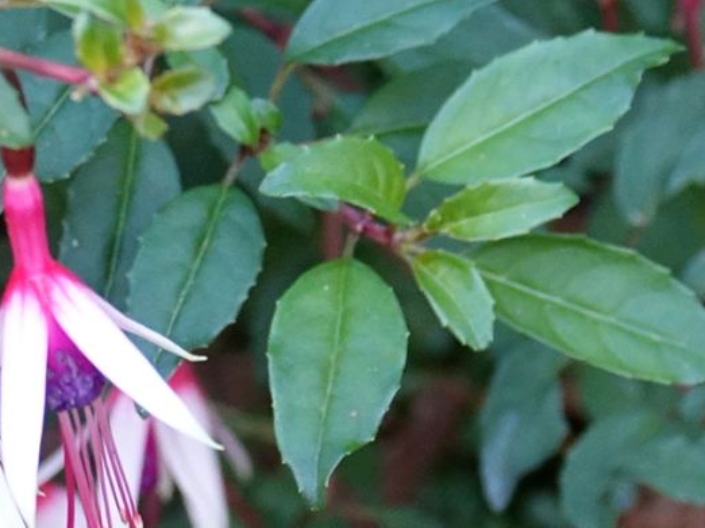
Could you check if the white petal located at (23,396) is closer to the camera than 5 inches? No.
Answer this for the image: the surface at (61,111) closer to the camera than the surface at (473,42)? Yes.
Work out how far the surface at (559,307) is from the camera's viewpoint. 12.9 inches.
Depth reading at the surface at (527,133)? 12.8 inches.
